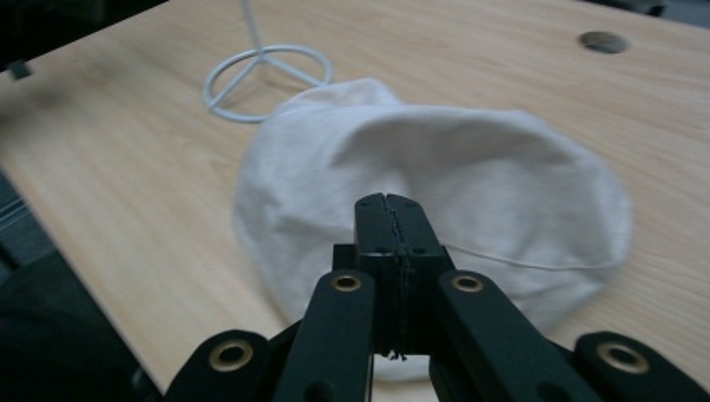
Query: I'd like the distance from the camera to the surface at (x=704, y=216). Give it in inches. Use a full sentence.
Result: Looking through the camera, the surface at (x=704, y=216) is about 10.0 inches away.
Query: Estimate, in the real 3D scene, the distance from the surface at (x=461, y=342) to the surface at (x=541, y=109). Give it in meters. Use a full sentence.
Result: Taking depth into account, the surface at (x=461, y=342) and the surface at (x=541, y=109) are 0.332 meters apart.
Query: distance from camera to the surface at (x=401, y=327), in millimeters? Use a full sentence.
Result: In camera coordinates, the surface at (x=401, y=327) has a depth of 82 millimeters.
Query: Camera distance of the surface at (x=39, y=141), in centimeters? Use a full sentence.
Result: The surface at (x=39, y=141) lies at roughly 35.6 centimeters from the camera.
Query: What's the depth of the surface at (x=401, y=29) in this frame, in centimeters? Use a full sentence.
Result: The surface at (x=401, y=29) lies at roughly 44.3 centimeters from the camera.
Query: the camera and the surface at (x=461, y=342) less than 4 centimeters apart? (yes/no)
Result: No
